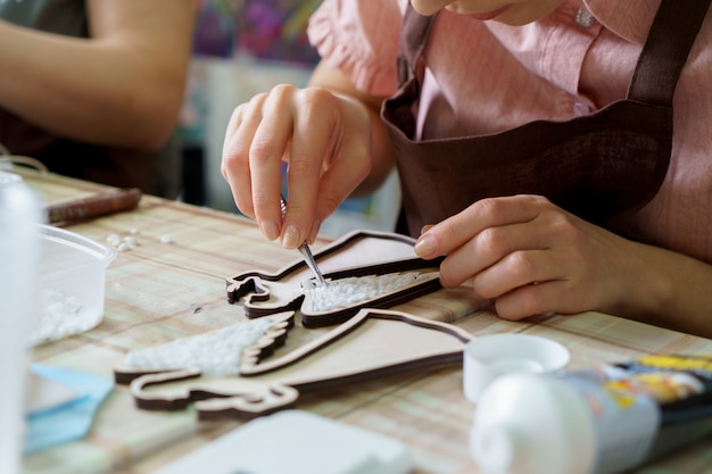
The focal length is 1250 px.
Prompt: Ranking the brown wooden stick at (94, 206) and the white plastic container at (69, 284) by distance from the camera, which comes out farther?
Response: Looks like the brown wooden stick.

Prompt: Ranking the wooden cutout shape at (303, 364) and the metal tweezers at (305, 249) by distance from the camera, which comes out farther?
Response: Looks like the metal tweezers.

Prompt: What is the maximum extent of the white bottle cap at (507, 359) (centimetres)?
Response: 5.2 centimetres.

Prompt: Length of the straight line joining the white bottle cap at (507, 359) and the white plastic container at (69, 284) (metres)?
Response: Roughly 0.257 metres in a straight line.

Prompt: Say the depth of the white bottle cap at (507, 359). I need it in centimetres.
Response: About 63.1 centimetres.

